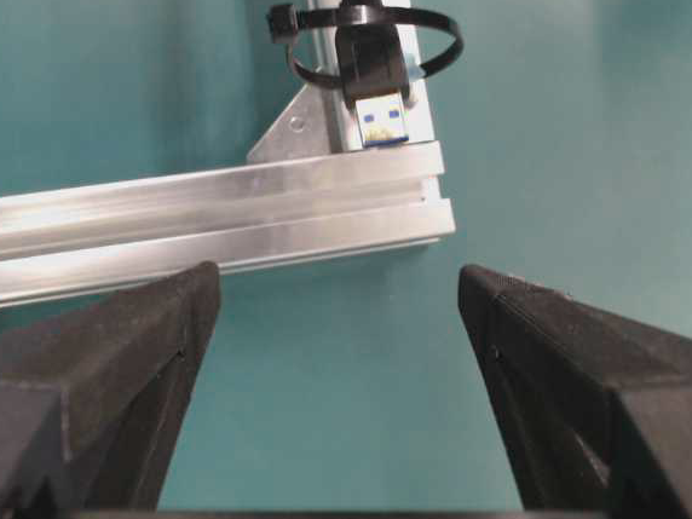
how far between the spot at <420, 223> and the spot at <136, 173>
(in cm) Roughly is fine.
Answer:
About 10 cm.
How much larger is the depth of the spot at <420, 223> than that of the spot at <468, 278> in cm? Roughly is fine.
Answer:
About 8 cm.
Which would the camera see as farther away: the spot at <168, 11> or the spot at <22, 235>?
Answer:
The spot at <168, 11>.
What's the camera's distance to the spot at <404, 374> in cm? Roughly is fine.
Answer:
About 26 cm.
Estimate how far the spot at <22, 235> lies from the spot at <468, 278> in the physical scene. (in cm) Roughly is fine.
Answer:
About 14 cm.
Can you tell how far the spot at <305, 131> is from the camera in cm? Roughly is fine.
Answer:
About 24 cm.
